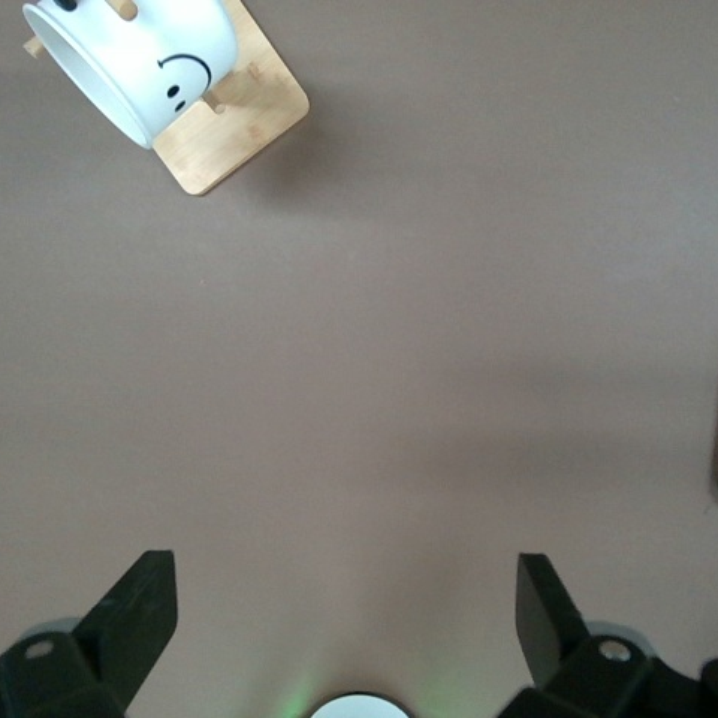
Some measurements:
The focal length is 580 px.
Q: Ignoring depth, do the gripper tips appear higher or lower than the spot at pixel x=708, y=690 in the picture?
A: Higher
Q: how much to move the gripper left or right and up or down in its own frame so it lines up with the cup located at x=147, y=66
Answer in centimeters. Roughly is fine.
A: 12 centimeters left and 22 centimeters up
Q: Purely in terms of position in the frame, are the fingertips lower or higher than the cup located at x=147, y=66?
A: Lower
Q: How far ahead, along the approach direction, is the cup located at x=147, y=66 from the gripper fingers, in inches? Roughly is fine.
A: Approx. 7 inches
